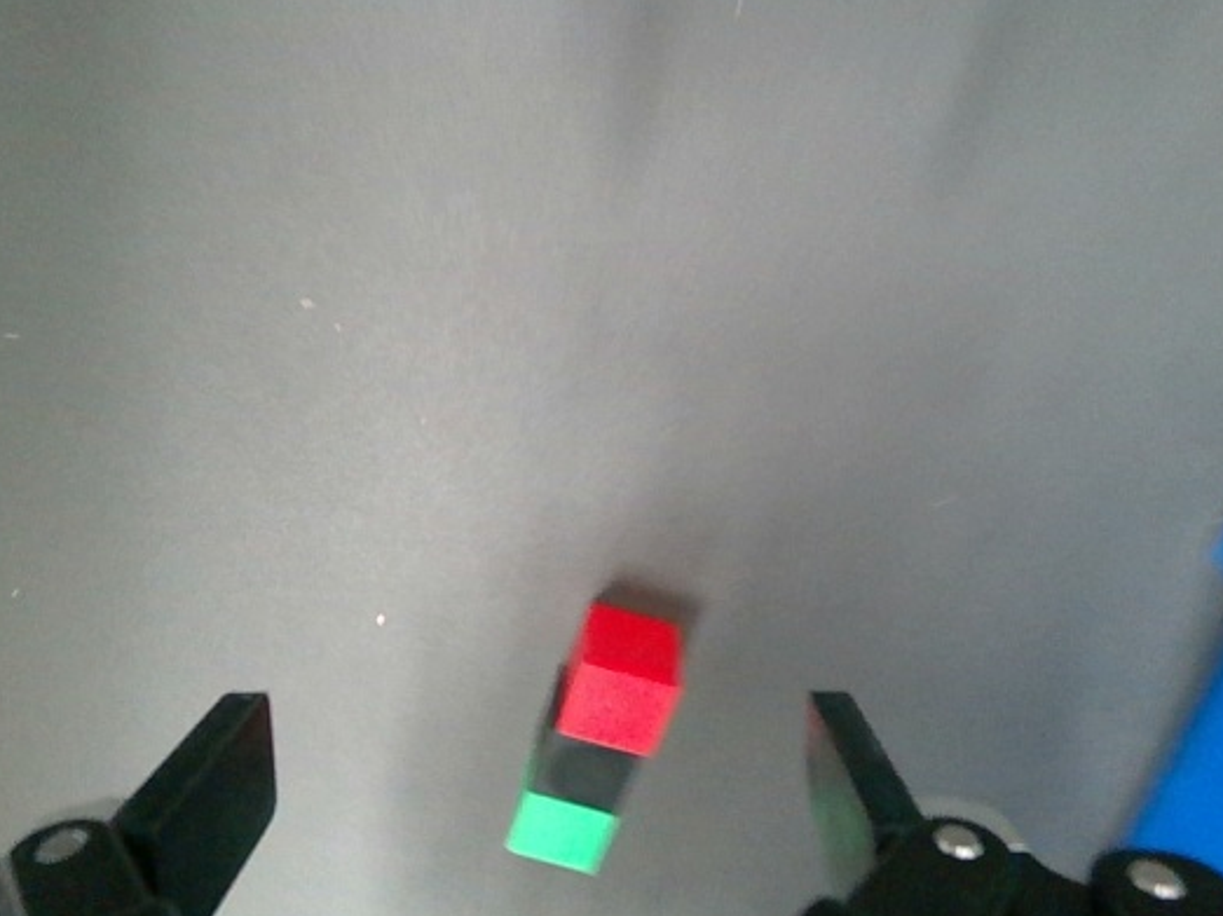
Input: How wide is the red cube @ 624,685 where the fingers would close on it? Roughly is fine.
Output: The red cube @ 624,685 has a width of 0.04 m.
